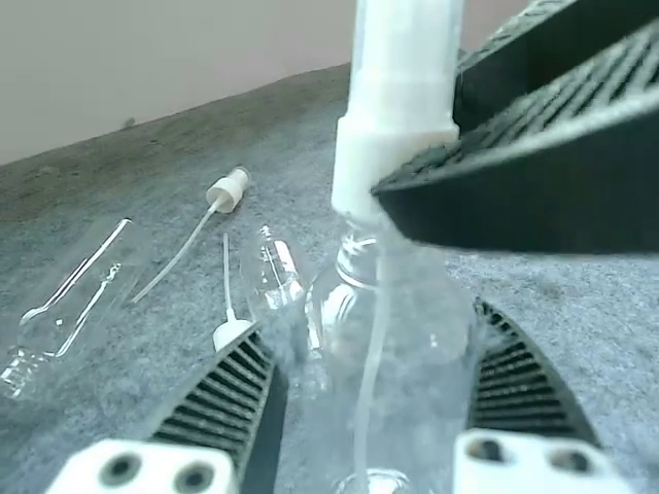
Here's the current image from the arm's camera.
please estimate depth for the held bottle near x=355, y=298
Give it in mm. Return JSON.
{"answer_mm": 104}
How much distance lies between the held bottle near x=355, y=298 and pixel x=147, y=295, point to point in mm? Return JSON.
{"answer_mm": 217}
Distance of pixel x=542, y=268 relative to pixel x=470, y=348 in mm? Return JSON.
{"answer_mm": 235}
Which is closer to where the photo was taken from, pixel x=542, y=268 or pixel x=407, y=253? Return JSON.
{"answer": "pixel x=407, y=253"}
Which of pixel x=237, y=77 or pixel x=397, y=366 is the shorter distance from the camera? Return JSON.
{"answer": "pixel x=397, y=366"}
I need to know if pixel x=147, y=295 is closer than 550mm to the camera. Return JSON.
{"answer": true}
Depth to pixel x=24, y=195, please. Give it in mm. Return JSON.
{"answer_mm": 369}
